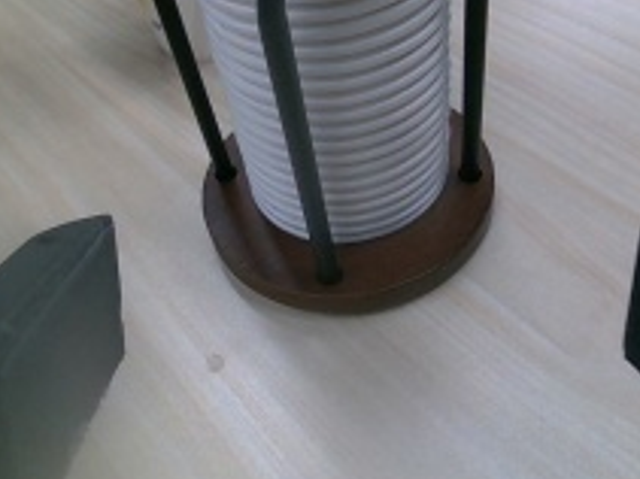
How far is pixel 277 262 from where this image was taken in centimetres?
22.2

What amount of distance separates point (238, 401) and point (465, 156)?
0.111 metres

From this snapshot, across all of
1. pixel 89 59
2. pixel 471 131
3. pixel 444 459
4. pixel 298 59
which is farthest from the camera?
pixel 89 59

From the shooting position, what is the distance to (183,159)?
0.907ft

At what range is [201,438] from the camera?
0.662ft

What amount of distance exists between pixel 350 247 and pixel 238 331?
0.154 ft

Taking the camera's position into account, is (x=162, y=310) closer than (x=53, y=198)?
Yes

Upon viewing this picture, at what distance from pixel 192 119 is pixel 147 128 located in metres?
0.021

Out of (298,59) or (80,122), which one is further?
(80,122)

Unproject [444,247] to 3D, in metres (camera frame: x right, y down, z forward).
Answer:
(0.041, 0.002, 0.217)

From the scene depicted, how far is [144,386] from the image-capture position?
215mm

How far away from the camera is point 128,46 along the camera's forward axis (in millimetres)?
333

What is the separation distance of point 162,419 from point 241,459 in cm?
2.9

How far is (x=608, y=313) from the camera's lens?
0.208 metres

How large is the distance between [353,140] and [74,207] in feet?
0.449

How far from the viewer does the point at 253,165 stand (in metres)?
0.215

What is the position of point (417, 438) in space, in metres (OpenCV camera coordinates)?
(0.028, 0.057, 0.193)

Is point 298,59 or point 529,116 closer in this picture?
point 298,59

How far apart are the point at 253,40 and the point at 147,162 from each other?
0.124m

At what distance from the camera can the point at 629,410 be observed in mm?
189

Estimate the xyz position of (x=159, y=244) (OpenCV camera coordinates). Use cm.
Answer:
(-6.1, 0.2, 25.0)

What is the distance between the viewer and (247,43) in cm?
17.0

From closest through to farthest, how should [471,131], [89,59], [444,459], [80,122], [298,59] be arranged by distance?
[298,59] < [444,459] < [471,131] < [80,122] < [89,59]
